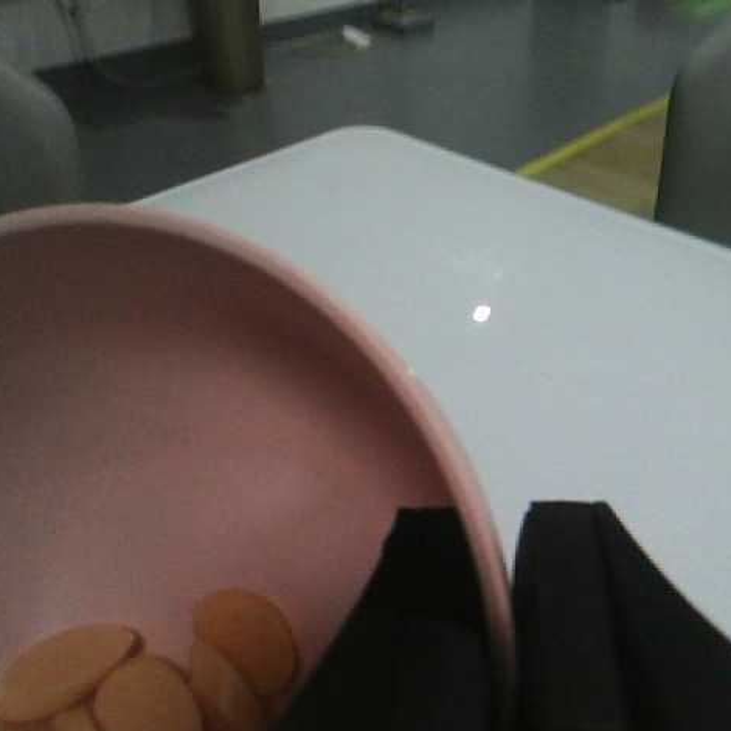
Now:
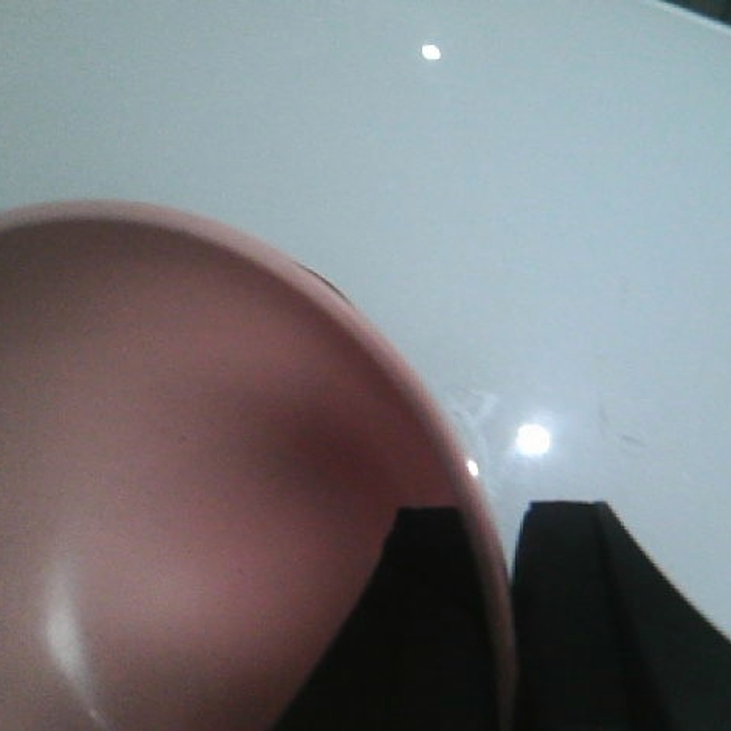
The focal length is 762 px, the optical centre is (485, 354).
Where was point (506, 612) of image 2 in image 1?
on the gripper
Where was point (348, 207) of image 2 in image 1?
hidden
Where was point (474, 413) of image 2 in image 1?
out of view
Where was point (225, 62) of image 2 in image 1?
hidden
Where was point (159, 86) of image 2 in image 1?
hidden
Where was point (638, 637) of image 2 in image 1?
on the gripper
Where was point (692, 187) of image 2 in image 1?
out of view
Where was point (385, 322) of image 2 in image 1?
hidden
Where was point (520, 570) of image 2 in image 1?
on the gripper
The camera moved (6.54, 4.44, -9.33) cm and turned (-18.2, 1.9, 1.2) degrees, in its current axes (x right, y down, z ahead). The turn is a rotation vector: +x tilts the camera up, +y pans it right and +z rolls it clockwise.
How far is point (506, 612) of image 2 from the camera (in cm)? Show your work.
In image 1: it moves with the camera, so can't triangulate
Estimated depth ≈ 9.6 cm
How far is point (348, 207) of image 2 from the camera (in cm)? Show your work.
In image 1: hidden, so can't triangulate
Estimated depth ≈ 49.1 cm
